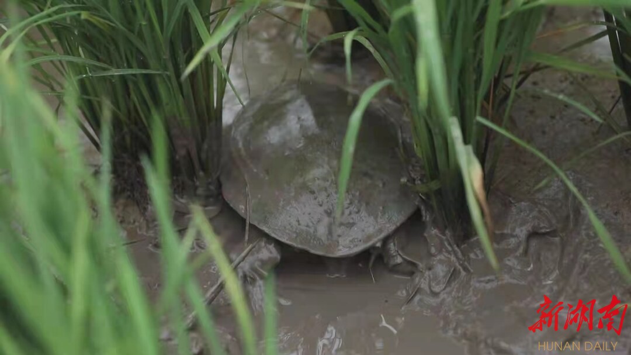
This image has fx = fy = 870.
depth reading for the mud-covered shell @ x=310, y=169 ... 916 millimetres
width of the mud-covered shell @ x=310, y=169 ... 171 millimetres
